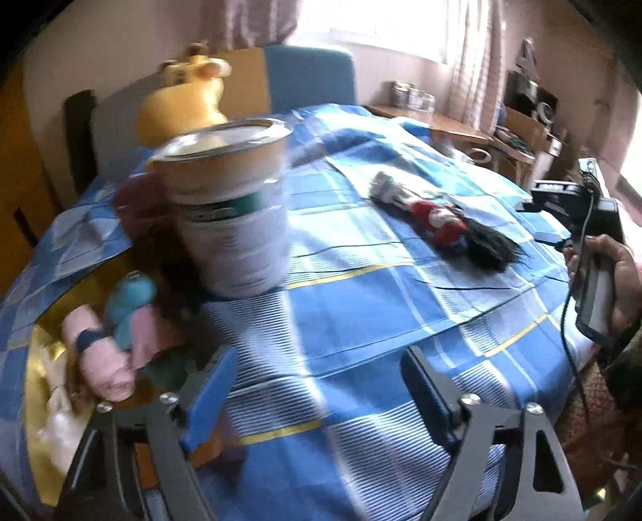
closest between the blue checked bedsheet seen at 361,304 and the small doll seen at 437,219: the blue checked bedsheet
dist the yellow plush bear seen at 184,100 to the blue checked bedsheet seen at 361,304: 12 inches
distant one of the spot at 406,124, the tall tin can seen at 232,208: the spot at 406,124
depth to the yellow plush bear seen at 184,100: 7 inches
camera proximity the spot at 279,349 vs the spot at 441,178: the spot at 279,349
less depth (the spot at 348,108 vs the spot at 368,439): the spot at 368,439
